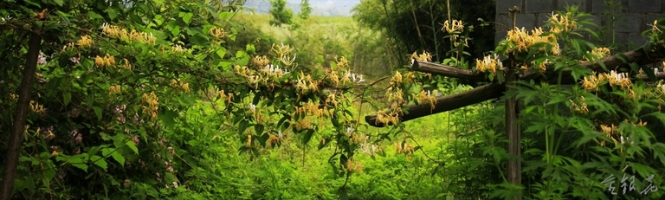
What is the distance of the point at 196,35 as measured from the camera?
3.56 meters

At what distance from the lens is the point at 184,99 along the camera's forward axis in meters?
3.79

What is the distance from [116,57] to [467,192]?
1712 mm

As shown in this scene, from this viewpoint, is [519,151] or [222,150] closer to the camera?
[519,151]

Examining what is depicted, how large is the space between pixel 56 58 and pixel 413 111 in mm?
1421

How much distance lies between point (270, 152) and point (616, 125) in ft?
8.34

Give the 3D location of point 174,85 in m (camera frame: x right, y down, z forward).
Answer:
(-0.58, -0.05, 3.50)

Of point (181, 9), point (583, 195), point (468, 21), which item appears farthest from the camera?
point (468, 21)

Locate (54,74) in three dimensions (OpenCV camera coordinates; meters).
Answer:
(-1.18, -0.11, 4.06)

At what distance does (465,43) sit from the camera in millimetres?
3357

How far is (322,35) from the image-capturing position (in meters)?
9.45

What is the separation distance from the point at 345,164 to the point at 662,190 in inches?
48.5

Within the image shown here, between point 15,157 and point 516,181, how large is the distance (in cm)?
184

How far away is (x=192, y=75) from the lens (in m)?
3.60

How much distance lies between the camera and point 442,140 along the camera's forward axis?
5.40 meters

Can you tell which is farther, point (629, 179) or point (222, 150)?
point (222, 150)

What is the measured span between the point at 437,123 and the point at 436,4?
90.2 inches

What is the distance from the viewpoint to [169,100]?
12.5 feet

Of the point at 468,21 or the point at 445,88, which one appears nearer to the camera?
the point at 445,88

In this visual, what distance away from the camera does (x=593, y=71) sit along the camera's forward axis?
3234 mm

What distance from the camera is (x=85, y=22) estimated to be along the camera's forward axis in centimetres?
357

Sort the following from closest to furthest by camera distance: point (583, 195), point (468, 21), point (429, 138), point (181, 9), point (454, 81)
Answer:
point (583, 195)
point (181, 9)
point (454, 81)
point (429, 138)
point (468, 21)

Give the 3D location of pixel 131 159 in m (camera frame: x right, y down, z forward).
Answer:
(-0.78, 0.23, 3.71)
